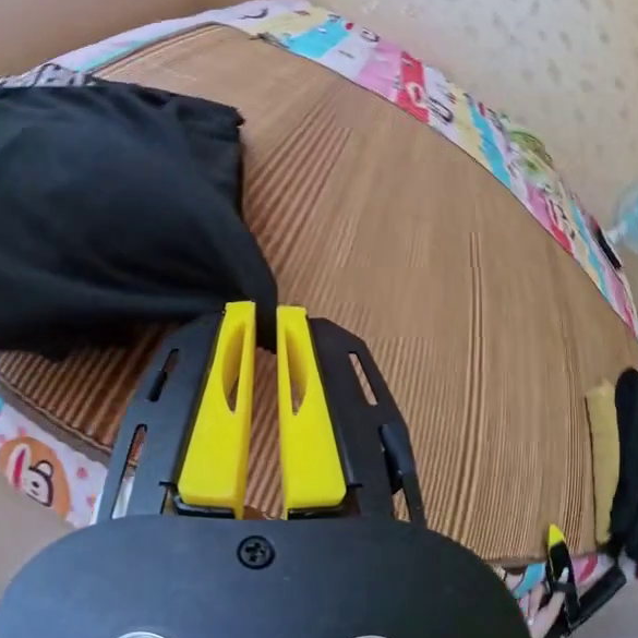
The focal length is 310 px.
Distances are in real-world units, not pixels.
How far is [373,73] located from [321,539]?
3.565 feet

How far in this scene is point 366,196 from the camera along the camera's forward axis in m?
0.448

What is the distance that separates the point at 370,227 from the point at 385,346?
6.79 inches

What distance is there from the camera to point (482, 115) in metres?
1.126

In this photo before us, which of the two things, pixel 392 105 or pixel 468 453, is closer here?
pixel 468 453

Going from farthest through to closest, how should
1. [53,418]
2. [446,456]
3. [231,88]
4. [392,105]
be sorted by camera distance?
1. [392,105]
2. [231,88]
3. [446,456]
4. [53,418]

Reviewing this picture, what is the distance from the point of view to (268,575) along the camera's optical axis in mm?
43

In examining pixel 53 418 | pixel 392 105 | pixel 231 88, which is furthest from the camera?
pixel 392 105

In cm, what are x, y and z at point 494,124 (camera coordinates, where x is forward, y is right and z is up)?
(114.1, 84.6, 87.0)

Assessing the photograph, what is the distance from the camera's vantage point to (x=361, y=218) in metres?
0.418

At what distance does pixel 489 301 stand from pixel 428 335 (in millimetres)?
187

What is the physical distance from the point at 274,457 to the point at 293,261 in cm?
20.2

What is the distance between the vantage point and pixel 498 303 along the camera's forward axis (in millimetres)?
500

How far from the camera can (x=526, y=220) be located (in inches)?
29.97

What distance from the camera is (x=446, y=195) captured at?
0.571m

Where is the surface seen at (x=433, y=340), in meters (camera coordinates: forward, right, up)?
(0.387, 0.148, -0.028)

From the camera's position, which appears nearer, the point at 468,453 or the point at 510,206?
the point at 468,453

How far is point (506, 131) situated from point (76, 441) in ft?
5.629

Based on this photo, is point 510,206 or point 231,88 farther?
point 510,206

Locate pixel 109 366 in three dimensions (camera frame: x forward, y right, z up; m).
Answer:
(0.207, -0.166, -0.040)

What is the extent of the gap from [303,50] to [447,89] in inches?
29.64

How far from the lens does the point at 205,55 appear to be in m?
0.472

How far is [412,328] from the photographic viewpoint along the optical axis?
14.90 inches
